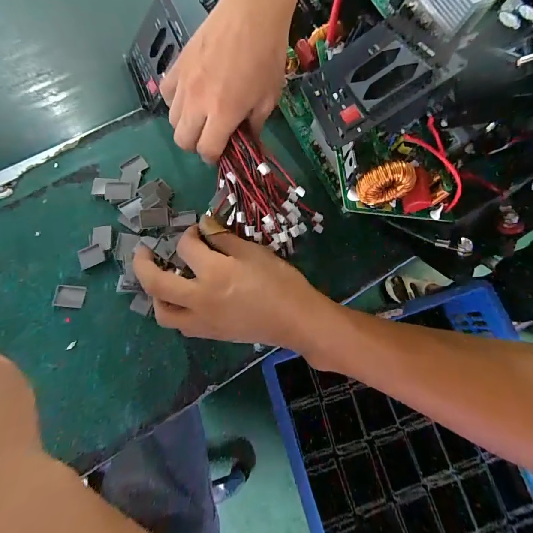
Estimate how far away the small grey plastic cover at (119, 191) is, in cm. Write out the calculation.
Edge pixels: (104, 191), (132, 191)
Actual size ~ 2.7 cm
Apparent size = 132 - 104 = 28 px
Focal length ~ 320 px
Distance = focal length * actual size / apparent size = 320 * 2.7 / 28 = 30.9 cm
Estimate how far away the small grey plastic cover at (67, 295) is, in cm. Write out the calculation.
Edge pixels: (53, 296), (85, 296)
Actual size ~ 2.9 cm
Apparent size = 85 - 53 = 32 px
Distance = focal length * actual size / apparent size = 320 * 2.9 / 32 = 29.0 cm
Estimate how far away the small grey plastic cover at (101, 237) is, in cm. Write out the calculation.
Edge pixels: (104, 225), (104, 250)
Actual size ~ 2.3 cm
Apparent size = 250 - 225 = 25 px
Distance = focal length * actual size / apparent size = 320 * 2.3 / 25 = 29.4 cm
